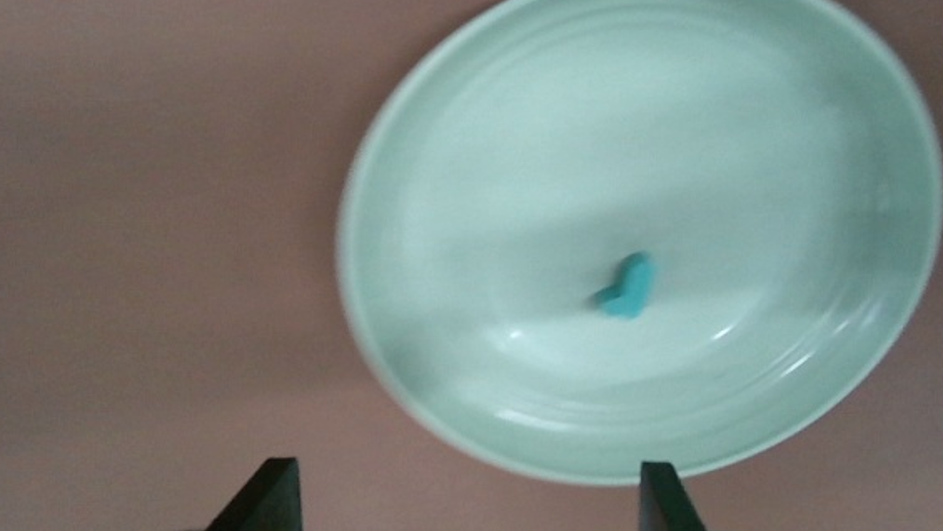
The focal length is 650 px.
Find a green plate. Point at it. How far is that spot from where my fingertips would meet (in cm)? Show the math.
Where the fingertips would meet: pixel (475, 481), depth ≈ 16.4 cm
Green plate: pixel (693, 117), depth ≈ 21.3 cm
Ahead = object depth - fingertip depth = 21.3 - 16.4 = 4.9 cm
Right of the fingertips ≈ 6.9 cm
Down from the fingertips ≈ -10.2 cm
Distance = √(ahead² + right² + down²) = √(4.9² + 6.9² + (-10.2)²) = 13.3 cm
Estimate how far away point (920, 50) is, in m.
0.21
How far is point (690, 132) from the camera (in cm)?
21.6
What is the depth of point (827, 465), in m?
0.30
